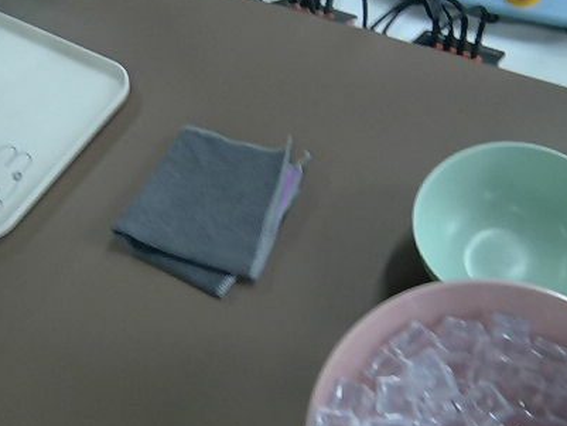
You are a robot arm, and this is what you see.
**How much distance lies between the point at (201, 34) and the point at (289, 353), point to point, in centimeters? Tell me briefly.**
The point at (201, 34) and the point at (289, 353) are 34.1 cm apart.

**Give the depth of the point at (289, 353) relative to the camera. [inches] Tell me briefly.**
The z-distance from the camera to the point at (289, 353) is 18.6 in.

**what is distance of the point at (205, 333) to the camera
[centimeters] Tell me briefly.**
The camera is separated from the point at (205, 333) by 48.5 cm.

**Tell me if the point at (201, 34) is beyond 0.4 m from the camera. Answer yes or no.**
yes

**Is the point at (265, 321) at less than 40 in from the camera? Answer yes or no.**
yes

